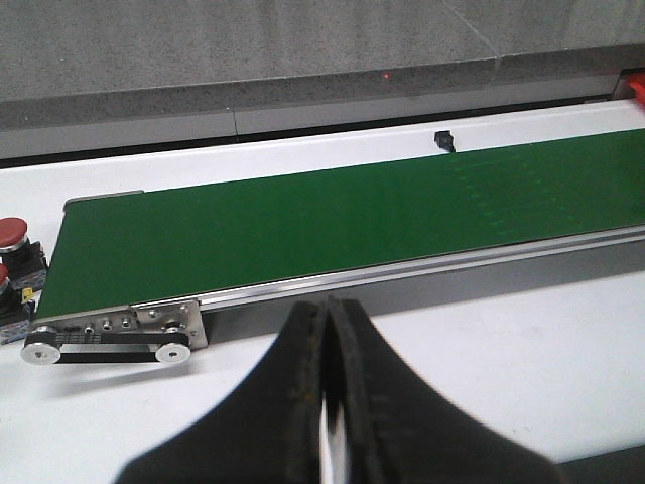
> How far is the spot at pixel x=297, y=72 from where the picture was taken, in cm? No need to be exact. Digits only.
66
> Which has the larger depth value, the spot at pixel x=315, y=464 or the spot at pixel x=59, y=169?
spot at pixel x=59, y=169
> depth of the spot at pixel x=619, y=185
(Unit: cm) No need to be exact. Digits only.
51
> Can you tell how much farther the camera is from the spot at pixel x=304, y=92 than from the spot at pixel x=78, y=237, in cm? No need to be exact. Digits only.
20
